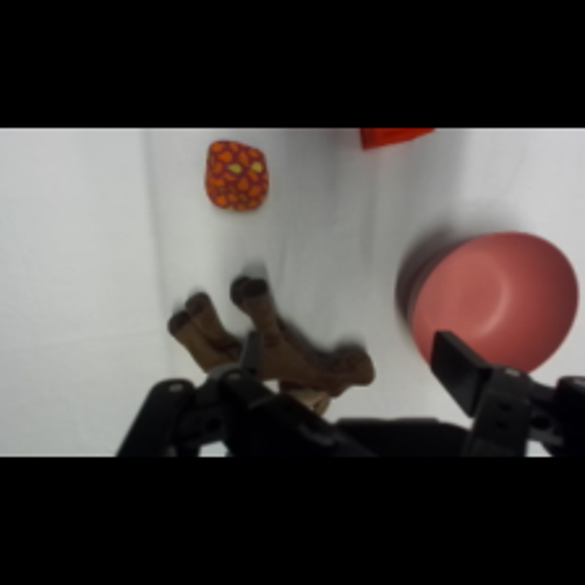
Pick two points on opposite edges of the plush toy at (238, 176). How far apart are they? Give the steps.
Physical size ≈ 5.9 cm
Edge pixels: (207, 176), (267, 176)
Apparent size = 267 - 207 = 60 px
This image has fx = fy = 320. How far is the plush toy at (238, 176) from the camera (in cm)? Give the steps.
Distance = focal length × physical size / apparent size = 320 × 5.9 / 60 = 31.5 cm
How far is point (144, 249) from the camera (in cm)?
36.8
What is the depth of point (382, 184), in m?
0.353
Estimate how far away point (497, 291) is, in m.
0.382
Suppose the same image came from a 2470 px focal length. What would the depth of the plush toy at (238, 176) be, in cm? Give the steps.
Distance = focal length × physical size / apparent size = 2470 × 5.9 / 60 = 242.9 cm
